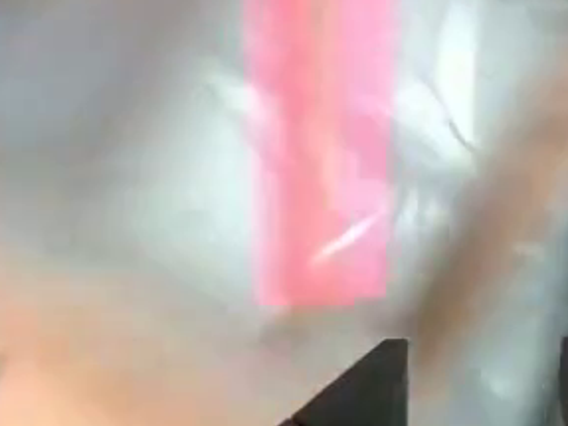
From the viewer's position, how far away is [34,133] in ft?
0.970

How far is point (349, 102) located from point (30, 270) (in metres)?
0.151

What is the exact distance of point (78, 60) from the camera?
29.1 cm

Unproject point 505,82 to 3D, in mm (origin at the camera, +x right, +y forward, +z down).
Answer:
(88, 247, -53)

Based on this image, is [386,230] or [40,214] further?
[40,214]

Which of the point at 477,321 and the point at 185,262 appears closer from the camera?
the point at 477,321

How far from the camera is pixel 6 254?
29.7 cm

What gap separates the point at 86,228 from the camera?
11.38 inches

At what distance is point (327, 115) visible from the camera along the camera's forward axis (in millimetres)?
262

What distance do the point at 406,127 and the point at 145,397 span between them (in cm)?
15.6

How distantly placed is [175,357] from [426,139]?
0.138 metres

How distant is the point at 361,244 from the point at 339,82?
2.58 inches

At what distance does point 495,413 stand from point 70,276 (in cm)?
18.6

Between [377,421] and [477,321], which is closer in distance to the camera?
[377,421]

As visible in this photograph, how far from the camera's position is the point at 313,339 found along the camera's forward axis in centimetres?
26.3

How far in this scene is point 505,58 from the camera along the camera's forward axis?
0.247 m

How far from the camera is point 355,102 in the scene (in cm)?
25.9

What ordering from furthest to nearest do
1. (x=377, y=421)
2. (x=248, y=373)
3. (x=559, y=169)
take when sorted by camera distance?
(x=248, y=373), (x=559, y=169), (x=377, y=421)

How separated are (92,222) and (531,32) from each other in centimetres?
19.6

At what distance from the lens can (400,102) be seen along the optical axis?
0.837ft

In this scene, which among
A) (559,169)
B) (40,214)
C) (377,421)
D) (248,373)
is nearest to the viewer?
(377,421)

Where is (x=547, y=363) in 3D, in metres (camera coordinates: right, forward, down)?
(0.104, 0.238, 0.060)

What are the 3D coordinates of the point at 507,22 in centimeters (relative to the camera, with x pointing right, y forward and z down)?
(8.9, 24.7, -7.6)
